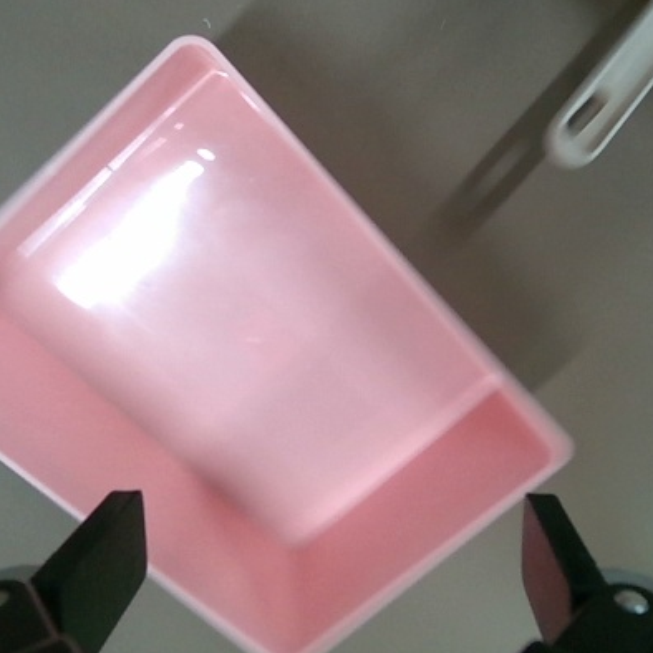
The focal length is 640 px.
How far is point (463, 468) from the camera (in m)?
0.446
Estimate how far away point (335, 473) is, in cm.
49.3
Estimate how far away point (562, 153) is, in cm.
35.3
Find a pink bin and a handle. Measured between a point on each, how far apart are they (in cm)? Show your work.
Pink bin: at (179, 322), depth ≈ 44.2 cm
Handle: at (619, 83), depth ≈ 36.1 cm
Difference across the image ≈ 30.5 cm
Depth difference = 44.2 - 36.1 = 8.1 cm
Distance = √(difference across the image² + depth difference²) = √(30.5² + 8.1²) = 31.6 cm
